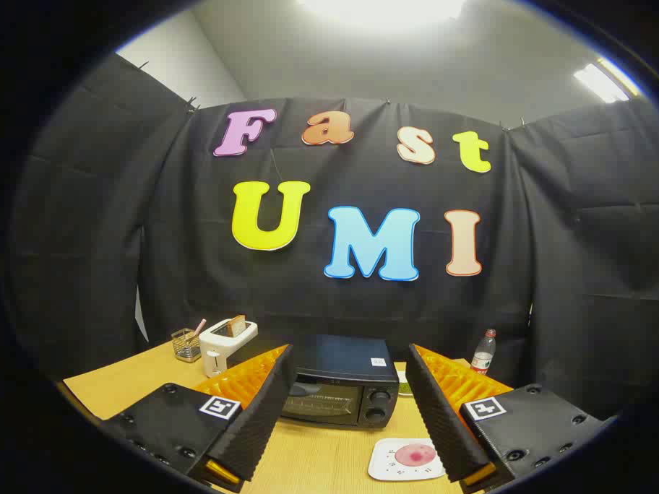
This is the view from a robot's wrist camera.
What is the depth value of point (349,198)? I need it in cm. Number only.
85
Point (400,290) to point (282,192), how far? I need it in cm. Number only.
61
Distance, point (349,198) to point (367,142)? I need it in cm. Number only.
31
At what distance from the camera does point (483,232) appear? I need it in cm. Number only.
81
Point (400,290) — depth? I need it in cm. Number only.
80
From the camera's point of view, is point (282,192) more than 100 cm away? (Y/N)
N
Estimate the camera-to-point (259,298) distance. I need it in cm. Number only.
81
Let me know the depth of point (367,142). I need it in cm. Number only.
89
